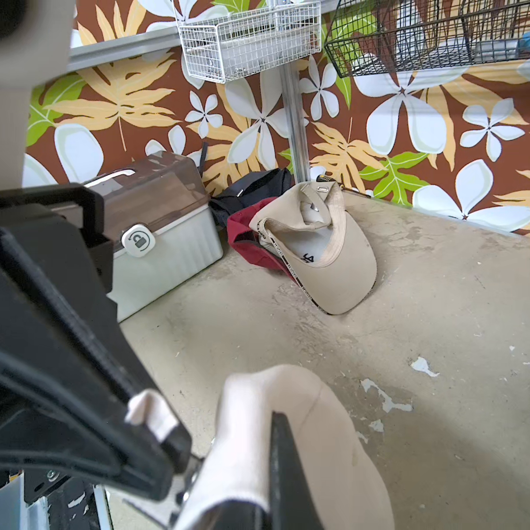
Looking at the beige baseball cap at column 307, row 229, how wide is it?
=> 22.0cm
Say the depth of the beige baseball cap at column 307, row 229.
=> 50.6cm
